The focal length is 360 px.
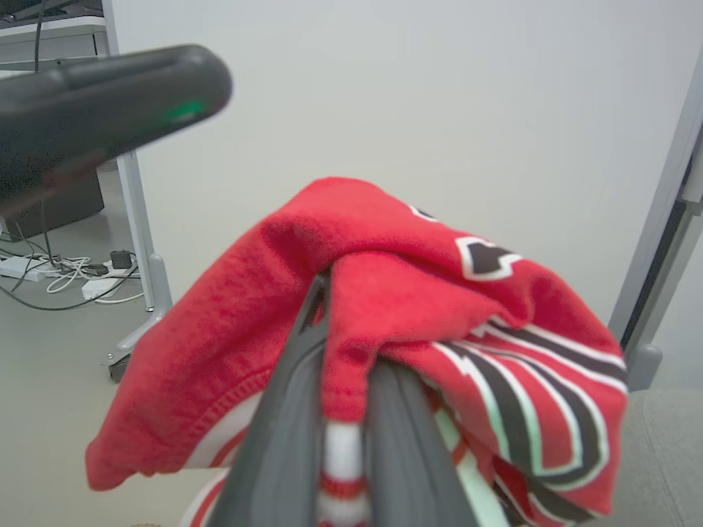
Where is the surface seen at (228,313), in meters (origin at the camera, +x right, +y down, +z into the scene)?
(-0.030, 0.012, 0.088)

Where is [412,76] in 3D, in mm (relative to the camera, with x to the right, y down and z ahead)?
(95, -293, 556)

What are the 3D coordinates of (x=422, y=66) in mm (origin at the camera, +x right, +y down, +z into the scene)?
(109, -304, 546)

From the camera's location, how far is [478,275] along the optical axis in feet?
0.272

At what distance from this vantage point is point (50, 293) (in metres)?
1.143

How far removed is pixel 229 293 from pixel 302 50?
62.3 cm

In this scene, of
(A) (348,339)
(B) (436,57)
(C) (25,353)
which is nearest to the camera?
(A) (348,339)

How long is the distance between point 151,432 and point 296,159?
622 mm

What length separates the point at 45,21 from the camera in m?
0.813

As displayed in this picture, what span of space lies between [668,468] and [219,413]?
381 millimetres

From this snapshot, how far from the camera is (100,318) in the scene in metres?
1.040

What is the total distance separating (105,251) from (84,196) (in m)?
0.613

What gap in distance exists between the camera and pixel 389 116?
58.9 cm

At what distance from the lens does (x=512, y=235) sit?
0.606 meters

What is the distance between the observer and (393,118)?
0.589 m

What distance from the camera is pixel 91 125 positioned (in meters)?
0.074

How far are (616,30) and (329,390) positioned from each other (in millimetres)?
628

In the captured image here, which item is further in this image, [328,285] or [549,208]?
[549,208]

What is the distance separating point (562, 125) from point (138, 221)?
2.946 feet

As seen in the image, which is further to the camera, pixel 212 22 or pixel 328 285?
pixel 212 22

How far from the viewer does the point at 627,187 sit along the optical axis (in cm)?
52.7

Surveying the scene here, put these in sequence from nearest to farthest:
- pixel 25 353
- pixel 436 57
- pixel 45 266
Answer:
1. pixel 436 57
2. pixel 25 353
3. pixel 45 266

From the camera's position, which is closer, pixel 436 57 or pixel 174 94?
pixel 174 94
